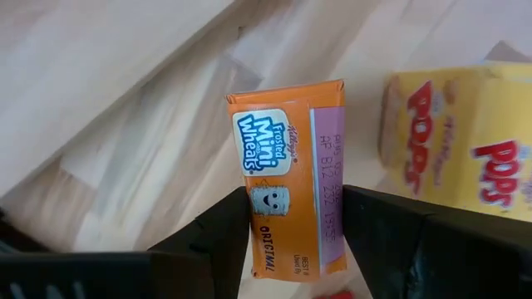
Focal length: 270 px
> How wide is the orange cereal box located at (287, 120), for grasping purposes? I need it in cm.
3.4 centimetres
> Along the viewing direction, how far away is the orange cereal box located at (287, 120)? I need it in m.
0.092 metres
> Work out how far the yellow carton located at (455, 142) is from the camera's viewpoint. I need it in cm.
10.9 centimetres
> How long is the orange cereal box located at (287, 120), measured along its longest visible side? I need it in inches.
2.9 inches
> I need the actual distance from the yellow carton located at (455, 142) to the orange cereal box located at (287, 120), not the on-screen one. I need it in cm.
7.3 centimetres
